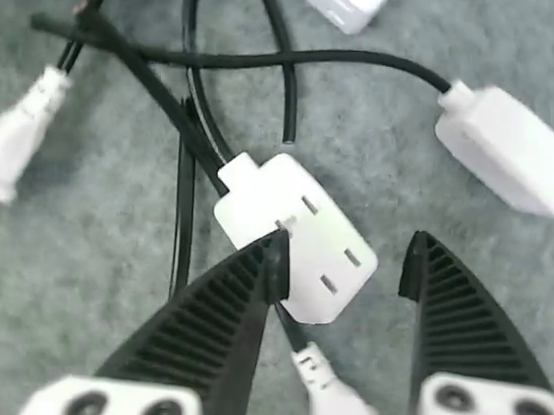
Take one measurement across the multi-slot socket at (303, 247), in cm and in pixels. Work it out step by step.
True size ≈ 5.9 cm
Edges: (233, 161), (348, 302)
Apparent size = √((348 − 233)² + (302 − 161)²) = 182 px
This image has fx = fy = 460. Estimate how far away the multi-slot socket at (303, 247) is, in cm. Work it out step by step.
Depth = focal length × true size / apparent size = 460 × 5.9 / 182 = 14.9 cm
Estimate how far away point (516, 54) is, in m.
0.198
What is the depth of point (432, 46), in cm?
18.8
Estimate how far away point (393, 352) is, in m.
0.185
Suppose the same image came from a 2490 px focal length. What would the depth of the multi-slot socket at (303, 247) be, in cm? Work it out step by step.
Depth = focal length × true size / apparent size = 2490 × 5.9 / 182 = 80.7 cm
